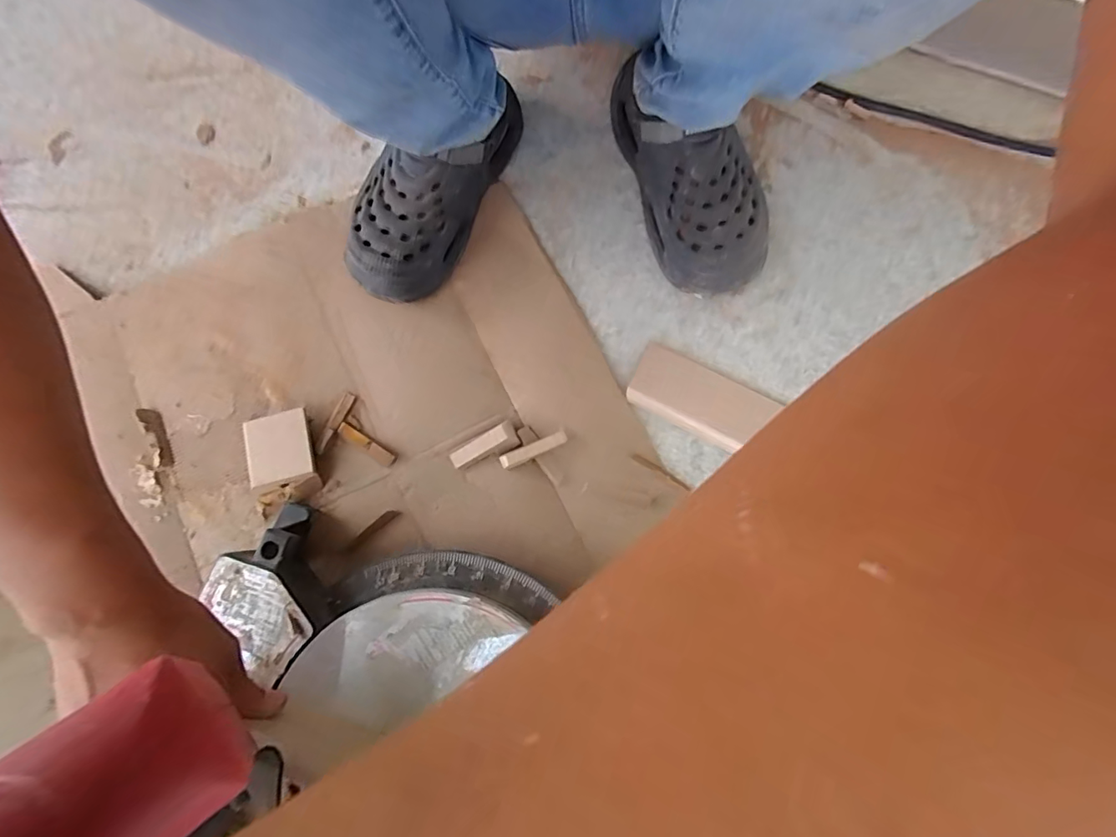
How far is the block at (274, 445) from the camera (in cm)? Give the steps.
Edges: (271, 414), (284, 484)
Real span ~ 7.4 cm
Span in the image = sqrt((284 - 271)**2 + (484 - 414)**2) = 71 px
Focal length ~ 510 px
Distance from the camera = focal length * real span / span in the image = 510 * 7.4 / 71 = 53.2 cm
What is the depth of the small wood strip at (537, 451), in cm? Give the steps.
Edges: (500, 464), (567, 435)
Real span ~ 7.3 cm
Span in the image = sqrt((567 - 500)**2 + (464 - 435)**2) = 73 px
Distance from the camera = focal length * real span / span in the image = 510 * 7.3 / 73 = 51.0 cm
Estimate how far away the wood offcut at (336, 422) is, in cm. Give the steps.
Edges: (354, 393), (316, 454)
Real span ~ 7.6 cm
Span in the image = sqrt((354 - 316)**2 + (454 - 393)**2) = 72 px
Distance from the camera = focal length * real span / span in the image = 510 * 7.6 / 72 = 53.8 cm
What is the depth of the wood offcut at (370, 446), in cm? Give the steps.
Edges: (339, 425), (394, 463)
Real span ~ 6.9 cm
Span in the image = sqrt((394 - 339)**2 + (463 - 425)**2) = 67 px
Distance from the camera = focal length * real span / span in the image = 510 * 6.9 / 67 = 52.5 cm
